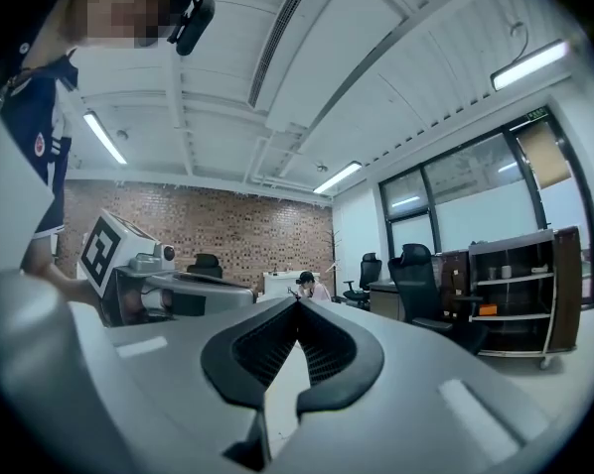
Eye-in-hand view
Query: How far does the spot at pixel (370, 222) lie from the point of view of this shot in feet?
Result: 9.3 ft.
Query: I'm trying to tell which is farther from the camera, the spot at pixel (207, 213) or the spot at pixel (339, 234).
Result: The spot at pixel (339, 234).
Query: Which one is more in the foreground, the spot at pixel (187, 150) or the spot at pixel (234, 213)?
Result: The spot at pixel (187, 150).
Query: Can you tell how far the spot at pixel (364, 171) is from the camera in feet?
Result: 9.3 ft.
